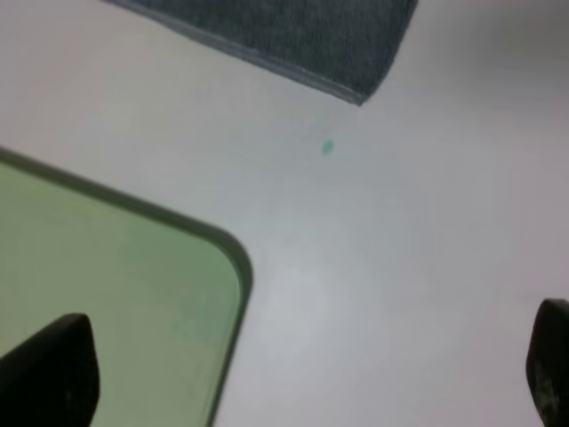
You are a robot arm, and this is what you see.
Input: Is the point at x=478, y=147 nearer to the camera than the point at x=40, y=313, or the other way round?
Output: Should be the point at x=478, y=147.
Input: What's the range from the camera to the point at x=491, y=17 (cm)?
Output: It's roughly 30.5 cm from the lens.
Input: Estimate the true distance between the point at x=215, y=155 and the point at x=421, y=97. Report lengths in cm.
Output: Close to 13.6 cm.
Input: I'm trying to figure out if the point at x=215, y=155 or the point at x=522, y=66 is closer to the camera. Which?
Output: Closer: the point at x=522, y=66
